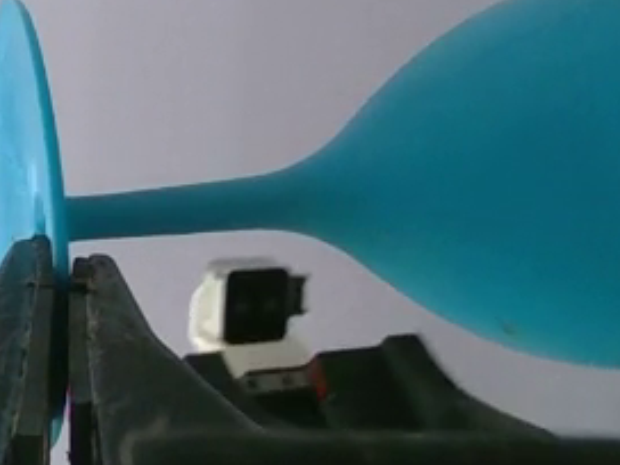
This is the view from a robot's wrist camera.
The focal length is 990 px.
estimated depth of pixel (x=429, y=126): 16.9 cm
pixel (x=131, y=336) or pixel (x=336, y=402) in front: Pixel (x=131, y=336)
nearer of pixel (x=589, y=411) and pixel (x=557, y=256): Pixel (x=557, y=256)
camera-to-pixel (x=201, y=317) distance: 54.7 cm
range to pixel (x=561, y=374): 96.1 cm
